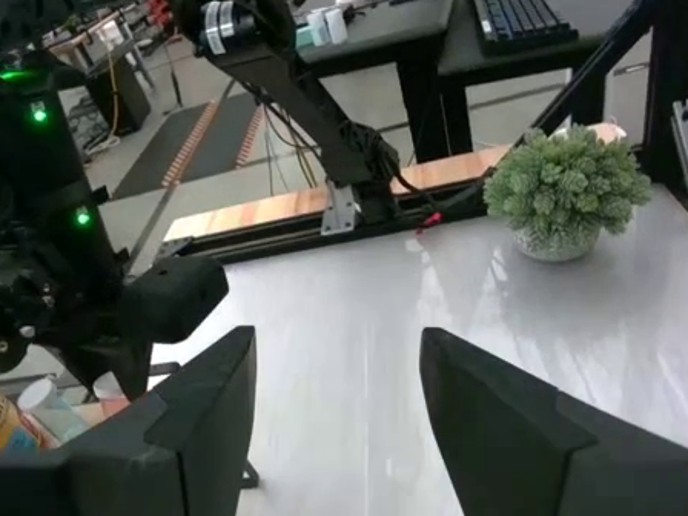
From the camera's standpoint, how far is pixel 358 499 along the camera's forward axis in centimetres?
43.5

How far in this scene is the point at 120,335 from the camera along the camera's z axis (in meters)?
0.28

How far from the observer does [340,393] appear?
527 millimetres

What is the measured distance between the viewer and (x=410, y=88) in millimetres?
1034

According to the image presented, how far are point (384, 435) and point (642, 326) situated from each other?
26.8 centimetres

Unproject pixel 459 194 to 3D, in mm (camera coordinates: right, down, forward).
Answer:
(157, -88, 703)

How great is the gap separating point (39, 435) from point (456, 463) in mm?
397

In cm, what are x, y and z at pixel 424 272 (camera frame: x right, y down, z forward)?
(10.0, 1.8, 64.0)

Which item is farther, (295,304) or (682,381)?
(295,304)

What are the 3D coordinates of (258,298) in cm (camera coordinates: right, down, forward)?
(-11.9, 5.7, 68.4)

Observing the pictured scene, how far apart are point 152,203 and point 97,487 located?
3.18 m

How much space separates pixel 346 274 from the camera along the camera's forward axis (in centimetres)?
67.7

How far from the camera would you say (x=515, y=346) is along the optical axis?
51.9cm

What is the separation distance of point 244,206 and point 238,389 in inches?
32.79

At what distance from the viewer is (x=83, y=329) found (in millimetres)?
275

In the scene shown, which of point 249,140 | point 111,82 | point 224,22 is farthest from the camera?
point 111,82

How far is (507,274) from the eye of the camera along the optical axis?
1.972ft

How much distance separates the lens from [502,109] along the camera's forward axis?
2760 millimetres

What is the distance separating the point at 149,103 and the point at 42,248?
15.752ft

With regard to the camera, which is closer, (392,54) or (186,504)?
(186,504)

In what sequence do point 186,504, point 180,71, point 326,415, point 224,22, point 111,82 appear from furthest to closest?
point 180,71
point 111,82
point 326,415
point 224,22
point 186,504

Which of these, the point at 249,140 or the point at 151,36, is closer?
the point at 249,140

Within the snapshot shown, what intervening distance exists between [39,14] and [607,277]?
0.56m
